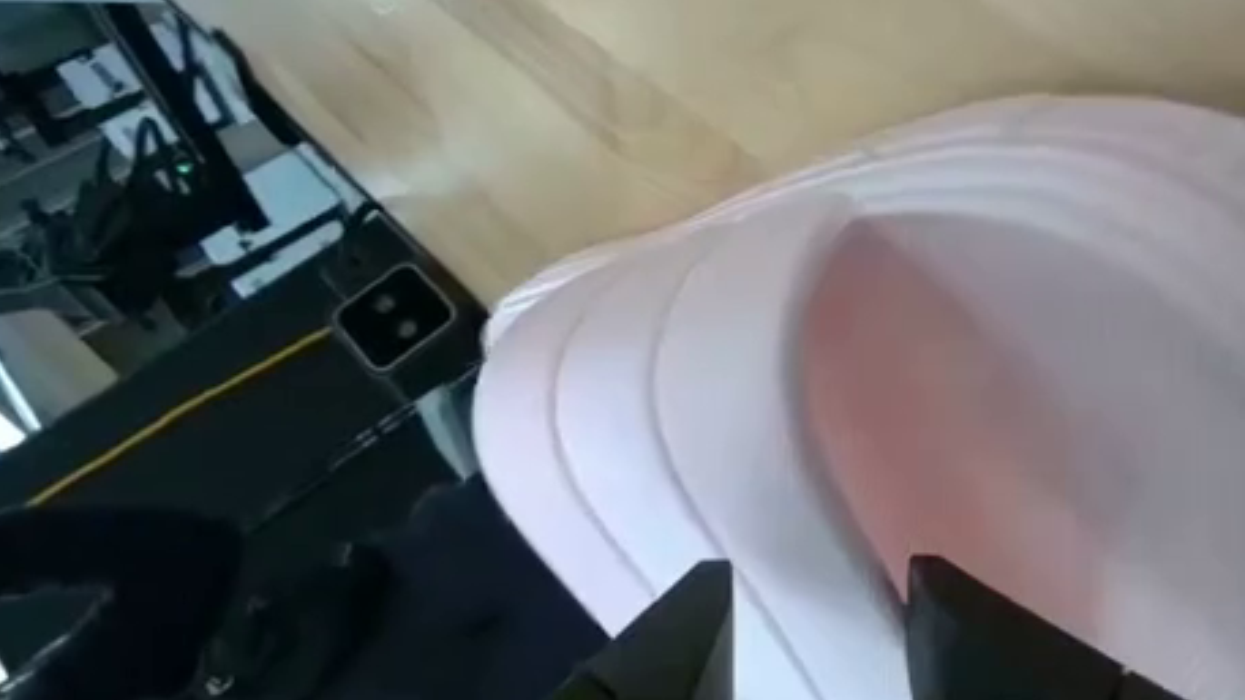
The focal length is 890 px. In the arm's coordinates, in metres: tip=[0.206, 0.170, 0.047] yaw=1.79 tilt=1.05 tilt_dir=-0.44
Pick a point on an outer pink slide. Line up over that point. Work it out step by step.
Outer pink slide: pixel (1063, 347)
Going straight down, the gripper lands at: (862, 552)
Offset right in the image ≈ 0.001 m
Offset up in the image ≈ 0.019 m
Image right, in the arm's axes = (cos(yaw), sin(yaw)) = (cos(1.79), sin(1.79)) = (-0.217, 0.976)
Image up, in the arm's axes = (-sin(yaw), cos(yaw)) = (-0.976, -0.217)
Move = offset right × image right + offset up × image up = 0.001 × (-0.217, 0.976) + 0.019 × (-0.976, -0.217) = (-0.019, -0.003) m
New position = tip + move = (0.206, 0.170) + (-0.019, -0.003) = (0.187, 0.167) m
Length of the move = √((-0.019)² + (-0.003)²) = 0.019 m
Lined up before moving (within 0.02 m)? 0.019 < 0.02, so yes
